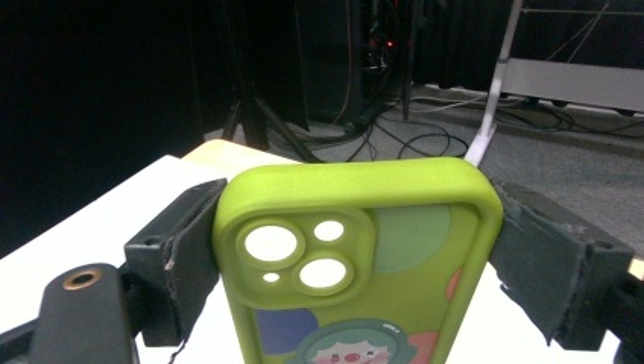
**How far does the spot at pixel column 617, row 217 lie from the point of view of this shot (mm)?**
1160

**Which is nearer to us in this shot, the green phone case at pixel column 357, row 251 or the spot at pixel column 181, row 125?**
green phone case at pixel column 357, row 251

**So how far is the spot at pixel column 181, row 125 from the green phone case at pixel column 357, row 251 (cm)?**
139.8

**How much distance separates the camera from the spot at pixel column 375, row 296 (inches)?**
3.6

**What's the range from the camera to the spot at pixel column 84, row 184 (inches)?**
40.2

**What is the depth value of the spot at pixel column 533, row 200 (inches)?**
3.1

